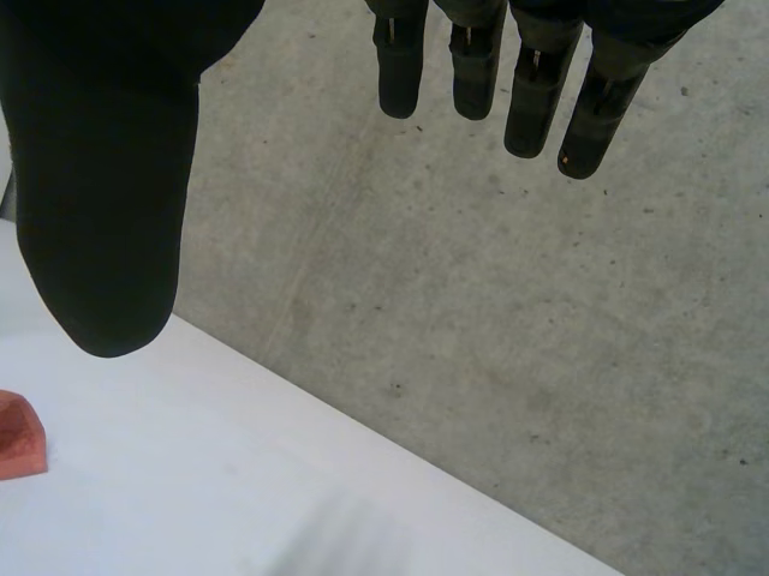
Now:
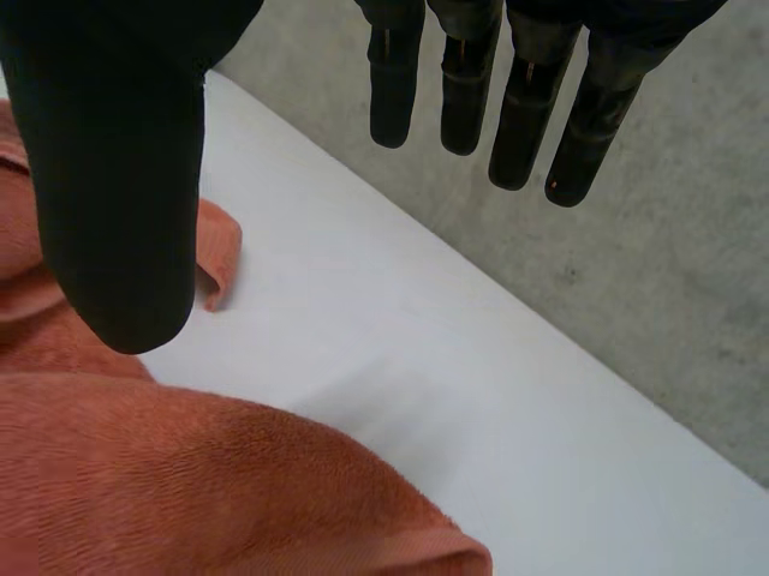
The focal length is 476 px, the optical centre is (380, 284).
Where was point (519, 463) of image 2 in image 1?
out of view
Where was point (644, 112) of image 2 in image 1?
[428, 240]
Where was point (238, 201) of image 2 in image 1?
[23, 381]
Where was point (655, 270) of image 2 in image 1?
[464, 373]
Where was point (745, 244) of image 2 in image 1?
[526, 341]
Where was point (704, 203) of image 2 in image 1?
[489, 311]
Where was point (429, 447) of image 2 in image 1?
out of view
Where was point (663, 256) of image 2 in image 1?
[468, 360]
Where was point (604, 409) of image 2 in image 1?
[444, 520]
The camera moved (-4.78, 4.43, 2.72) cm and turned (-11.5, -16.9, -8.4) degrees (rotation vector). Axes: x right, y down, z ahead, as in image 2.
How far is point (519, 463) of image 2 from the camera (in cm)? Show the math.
Same point in image 1: out of view, so can't triangulate
Estimated depth ≈ 40.1 cm
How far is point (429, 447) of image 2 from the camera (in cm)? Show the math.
Same point in image 1: out of view, so can't triangulate
Estimated depth ≈ 36.8 cm
